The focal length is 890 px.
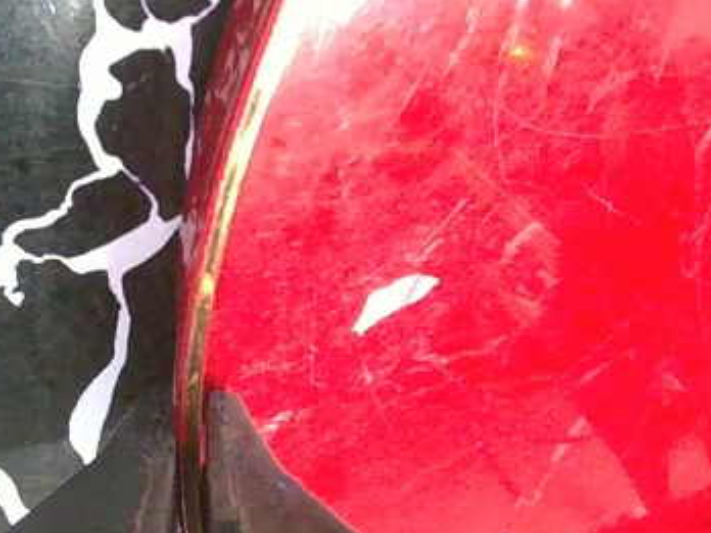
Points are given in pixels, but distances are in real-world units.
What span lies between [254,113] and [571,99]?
6.4 cm

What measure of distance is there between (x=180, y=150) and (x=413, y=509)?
0.331 feet

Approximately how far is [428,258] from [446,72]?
3.2 cm

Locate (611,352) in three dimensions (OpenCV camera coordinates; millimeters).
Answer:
(50, 17, 187)

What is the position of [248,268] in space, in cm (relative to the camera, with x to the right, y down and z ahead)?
(-1.6, 0.0, 13.1)

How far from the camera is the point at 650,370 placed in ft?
0.65

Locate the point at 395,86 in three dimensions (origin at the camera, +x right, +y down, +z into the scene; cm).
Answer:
(0.5, -2.5, 12.6)

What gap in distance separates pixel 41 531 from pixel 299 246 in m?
0.06

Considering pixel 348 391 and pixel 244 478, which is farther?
pixel 348 391

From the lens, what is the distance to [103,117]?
0.370 ft

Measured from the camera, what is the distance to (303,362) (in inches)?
5.82

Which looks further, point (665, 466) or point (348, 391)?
point (665, 466)

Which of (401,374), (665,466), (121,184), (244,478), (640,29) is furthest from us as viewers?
(665,466)

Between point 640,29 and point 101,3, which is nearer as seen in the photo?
point 101,3

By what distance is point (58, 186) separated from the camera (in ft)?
0.38

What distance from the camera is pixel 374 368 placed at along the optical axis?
0.16m

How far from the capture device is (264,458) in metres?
0.11

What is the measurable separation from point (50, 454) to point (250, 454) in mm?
51

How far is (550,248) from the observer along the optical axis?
16.0 cm

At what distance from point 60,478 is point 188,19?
8.3 cm

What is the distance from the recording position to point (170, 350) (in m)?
0.14

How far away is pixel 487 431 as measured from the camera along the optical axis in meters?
0.18

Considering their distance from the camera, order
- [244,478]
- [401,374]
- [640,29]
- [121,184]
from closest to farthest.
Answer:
[244,478] < [121,184] < [640,29] < [401,374]
